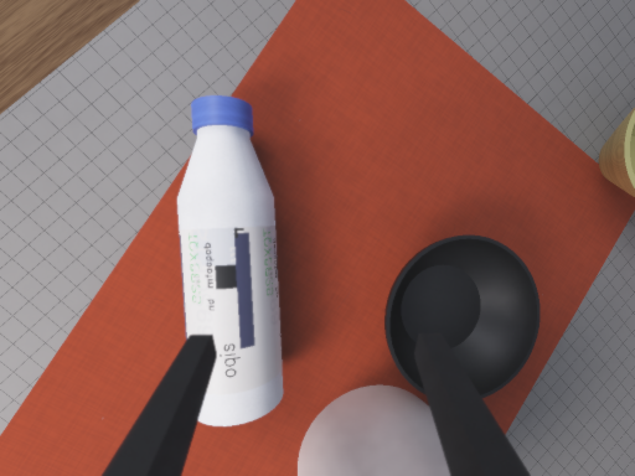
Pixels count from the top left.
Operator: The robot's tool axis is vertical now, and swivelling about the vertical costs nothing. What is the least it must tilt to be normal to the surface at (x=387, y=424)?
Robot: 86°.
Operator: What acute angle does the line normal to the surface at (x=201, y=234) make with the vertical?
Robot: 24°.
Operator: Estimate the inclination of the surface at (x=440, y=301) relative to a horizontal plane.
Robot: 0°.
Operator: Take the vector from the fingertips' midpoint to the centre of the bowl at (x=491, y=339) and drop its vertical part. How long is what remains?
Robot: 9.8 cm.
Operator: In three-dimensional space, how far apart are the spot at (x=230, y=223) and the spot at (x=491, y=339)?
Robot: 18.0 cm.
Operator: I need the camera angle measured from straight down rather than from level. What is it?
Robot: 10°.
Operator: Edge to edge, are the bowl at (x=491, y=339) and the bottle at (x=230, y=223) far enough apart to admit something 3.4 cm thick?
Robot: Yes.
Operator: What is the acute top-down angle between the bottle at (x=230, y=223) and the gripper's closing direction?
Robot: 88°.
